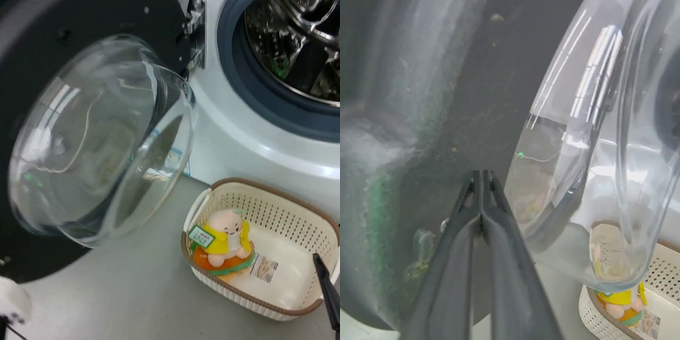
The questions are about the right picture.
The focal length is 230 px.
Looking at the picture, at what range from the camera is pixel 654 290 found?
60.0 cm

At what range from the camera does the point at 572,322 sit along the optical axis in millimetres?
540

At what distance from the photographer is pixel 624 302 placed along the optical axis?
47.7cm

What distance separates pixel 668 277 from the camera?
0.574 metres

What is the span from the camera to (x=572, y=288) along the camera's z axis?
1.986 ft
